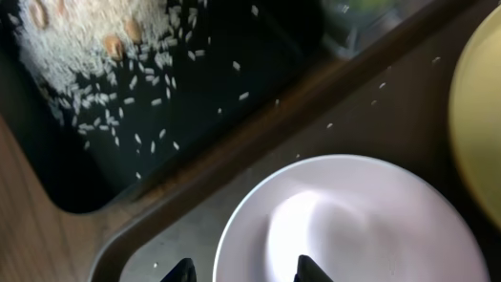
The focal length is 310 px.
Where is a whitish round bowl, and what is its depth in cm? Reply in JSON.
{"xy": [343, 209], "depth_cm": 17.8}
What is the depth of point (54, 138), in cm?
21.5
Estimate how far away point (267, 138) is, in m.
0.20
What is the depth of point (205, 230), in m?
0.20
